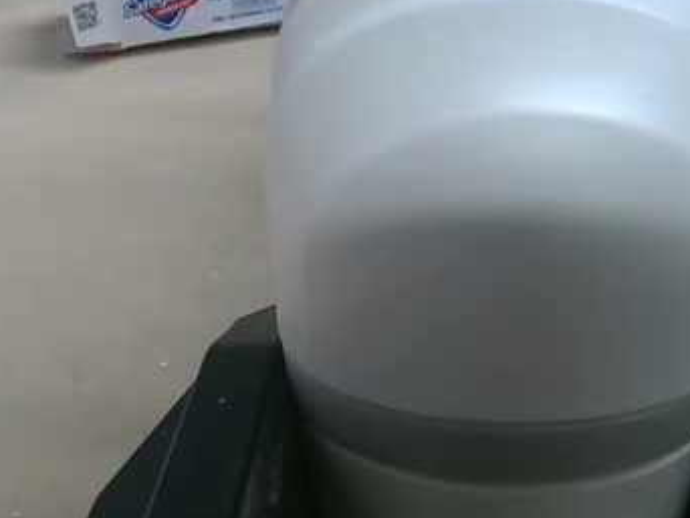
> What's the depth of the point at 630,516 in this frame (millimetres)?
68 millimetres
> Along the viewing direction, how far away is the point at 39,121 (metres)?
0.294 metres
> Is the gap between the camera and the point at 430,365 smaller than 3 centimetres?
no
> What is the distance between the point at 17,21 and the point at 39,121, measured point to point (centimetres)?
10.9 centimetres
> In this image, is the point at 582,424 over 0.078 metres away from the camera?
no
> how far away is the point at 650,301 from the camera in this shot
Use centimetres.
5.8 centimetres
